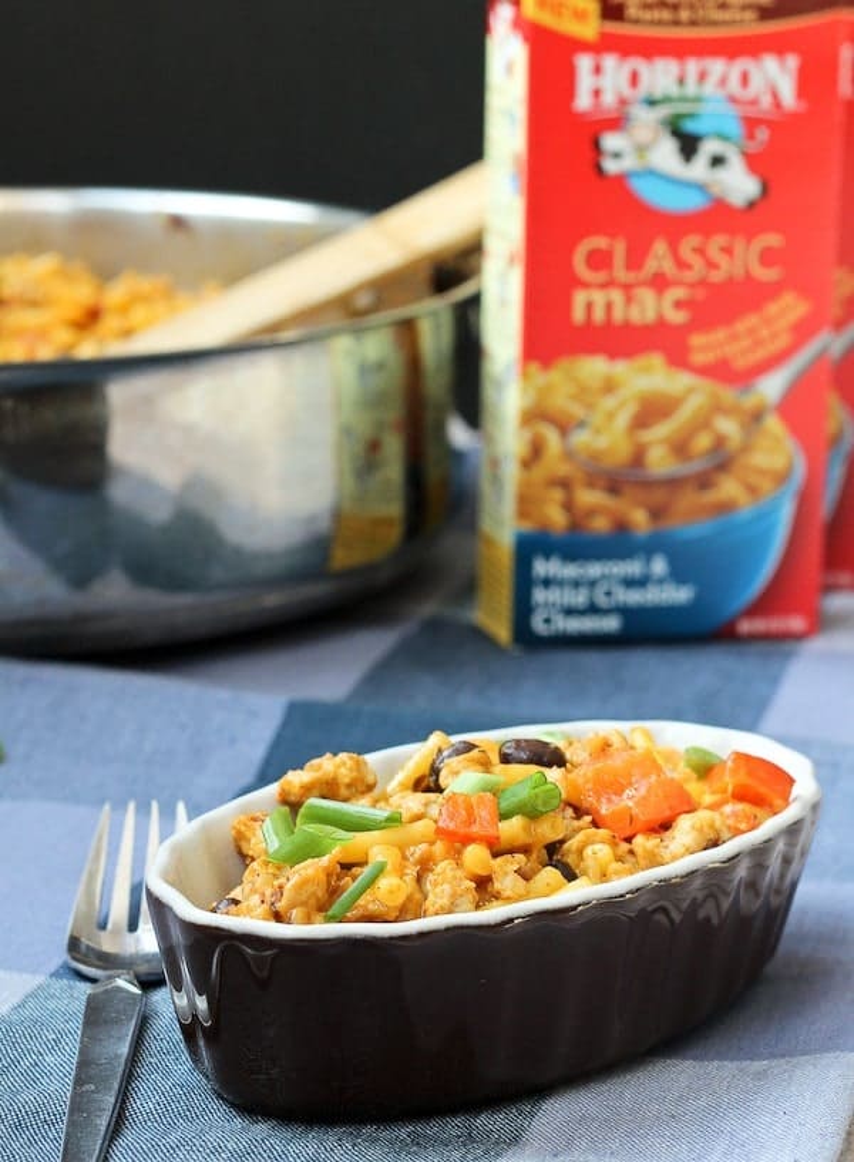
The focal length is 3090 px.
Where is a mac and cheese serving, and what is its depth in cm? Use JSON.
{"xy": [490, 825], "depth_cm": 69.9}
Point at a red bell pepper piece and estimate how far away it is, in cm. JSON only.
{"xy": [631, 793], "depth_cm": 72.7}
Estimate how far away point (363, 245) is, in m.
1.038
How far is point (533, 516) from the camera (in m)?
1.017
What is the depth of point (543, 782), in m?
0.710
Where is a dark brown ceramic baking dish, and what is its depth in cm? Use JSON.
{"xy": [467, 967], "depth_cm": 67.1}
